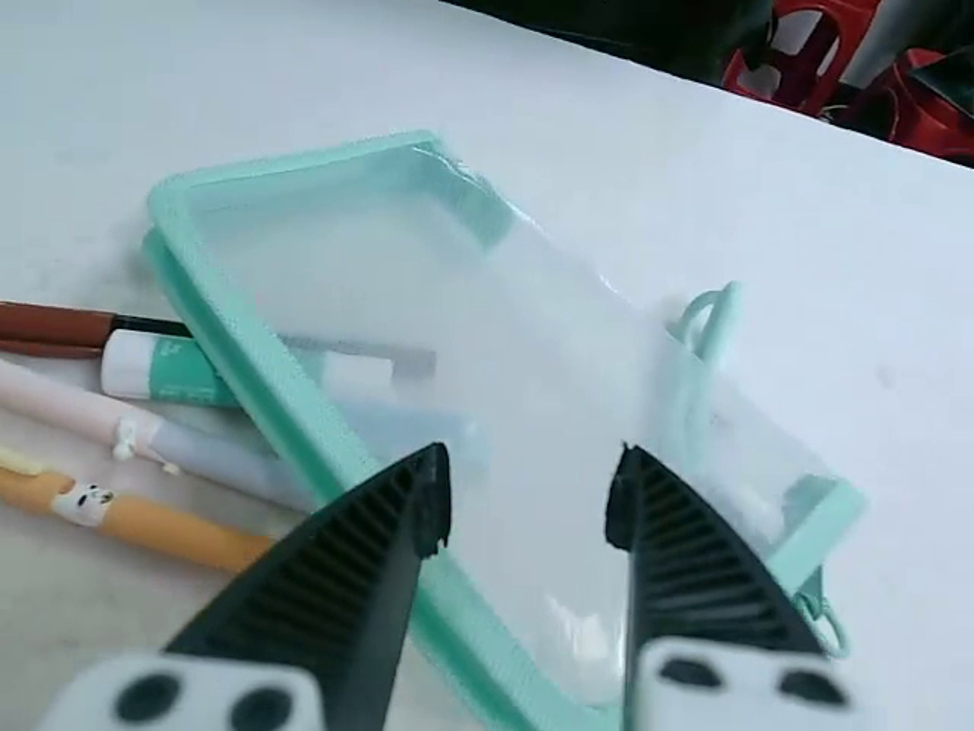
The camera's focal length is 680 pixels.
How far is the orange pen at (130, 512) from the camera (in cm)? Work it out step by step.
Real span: about 1.1 cm
Endpoints: (121, 539), (136, 496)
Apparent span = sqrt((136 - 121)^2 + (539 - 496)^2) = 46 px
Depth = focal length * real span / apparent span = 680 * 1.1 / 46 = 16.3 cm
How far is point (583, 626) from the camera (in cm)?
19.4
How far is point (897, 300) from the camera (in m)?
0.326
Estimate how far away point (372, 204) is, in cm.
25.6
